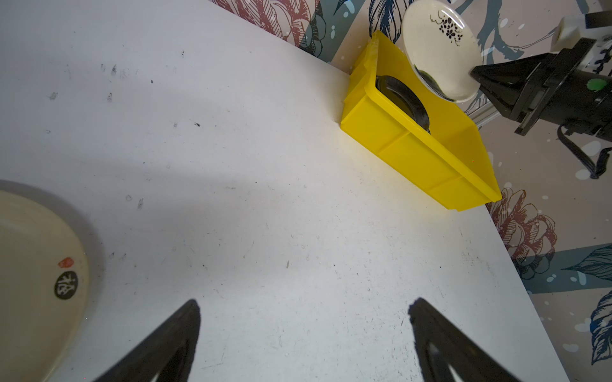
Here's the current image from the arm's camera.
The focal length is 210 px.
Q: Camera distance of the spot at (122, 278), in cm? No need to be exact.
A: 17 cm
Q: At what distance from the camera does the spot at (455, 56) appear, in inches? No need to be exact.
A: 13 in
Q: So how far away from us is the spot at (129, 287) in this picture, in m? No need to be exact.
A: 0.17 m
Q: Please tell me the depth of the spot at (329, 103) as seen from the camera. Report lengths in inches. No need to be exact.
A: 17 in
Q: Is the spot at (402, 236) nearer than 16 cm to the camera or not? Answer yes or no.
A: no
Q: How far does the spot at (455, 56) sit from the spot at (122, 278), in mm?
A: 494 mm
